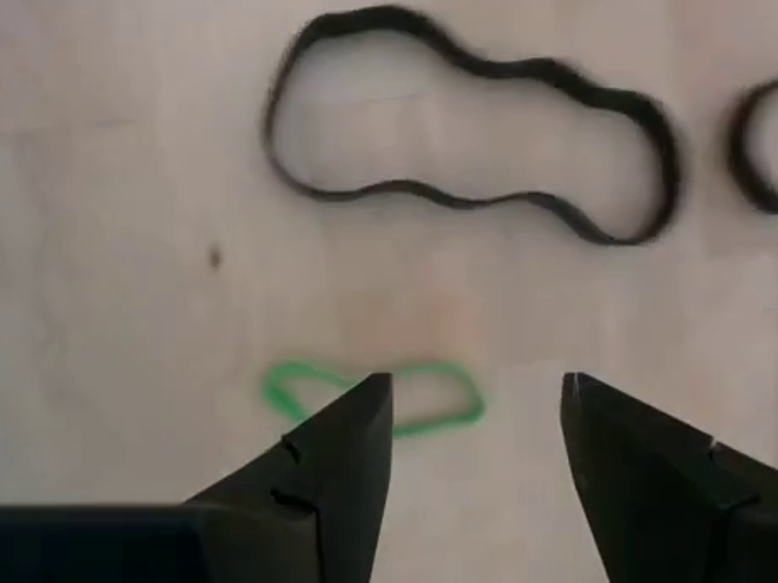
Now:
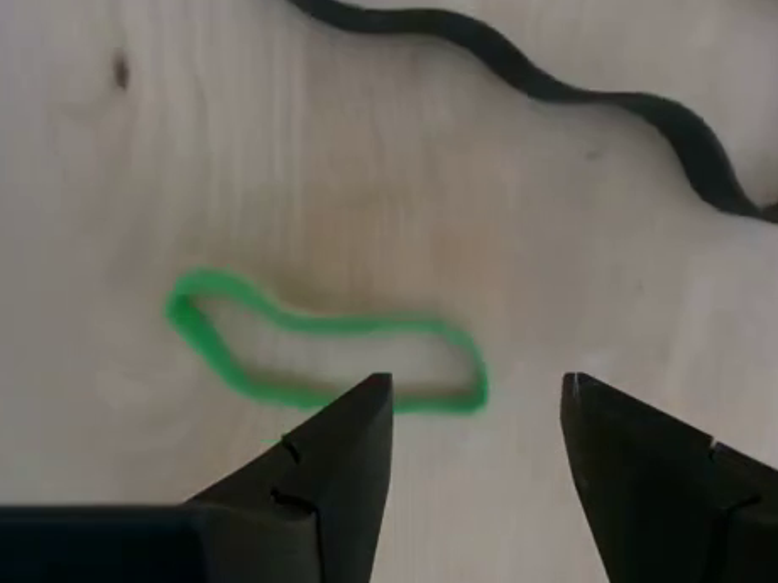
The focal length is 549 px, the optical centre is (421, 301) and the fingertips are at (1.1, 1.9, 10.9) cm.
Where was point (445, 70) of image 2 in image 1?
[403, 210]
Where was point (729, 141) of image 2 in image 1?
[588, 203]
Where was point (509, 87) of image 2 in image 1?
[445, 207]
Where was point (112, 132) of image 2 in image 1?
[215, 291]
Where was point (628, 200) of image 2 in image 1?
[538, 256]
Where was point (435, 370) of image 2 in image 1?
[444, 396]
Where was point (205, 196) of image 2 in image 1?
[275, 317]
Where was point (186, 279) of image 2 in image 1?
[273, 369]
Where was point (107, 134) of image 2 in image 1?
[212, 293]
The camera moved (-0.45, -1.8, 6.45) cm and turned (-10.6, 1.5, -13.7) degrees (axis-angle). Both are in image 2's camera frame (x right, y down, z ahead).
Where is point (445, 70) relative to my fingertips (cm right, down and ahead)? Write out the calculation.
Same point in image 1: (403, 210)
Lens distortion: small, but the parallax is too slight for a reliable depth
Estimated depth ≈ 11.1 cm
Right of the camera = (x - centre x) · depth / focal length = (445 - 421) · 11.1 / 549 = 0.5 cm
Down from the camera = (y - centre y) · depth / focal length = (70 - 301) · 11.1 / 549 = -4.7 cm
From the fingertips = (right, down, depth) - fingertips = (0.5, -4.7, 11.1) - (1.1, 1.9, 10.9) = (-0.6, -6.6, 0.2) cm
Between the fingers? no
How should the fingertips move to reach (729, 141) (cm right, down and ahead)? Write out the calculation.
Same point in image 1: (588, 203)
Lens distortion: small
Without the rotation = (588, 203) rotated by (10.6, -1.5, 13.7) degrees = (611, 139)
Disparity in x = 611 - 729 = -118 px
Pixels from centre = 611 - 421 = 190 px
Depth = (focal length · move right - pixels from centre · move ahead) / disparity = (549 · (-0.45) - 190 · 6.45) / (-118) = (-247.05 - 1225.5) / (-118) = -1472.55 / (-118) = 12.5 cm
Right of the camera = (x - centre x) · depth / focal length = (729 - 421) · 12.5 / 549 = 7.0 cm
Down from the camera = (y - centre y) · depth / focal length = (141 - 301) · 12.5 / 549 = -3.6 cm
From the fingertips = (right, down, depth) - fingertips = (7.0, -3.6, 12.5) - (1.1, 1.9, 10.9) = (5.9, -5.5, 1.6) cm
Between the fingers? no
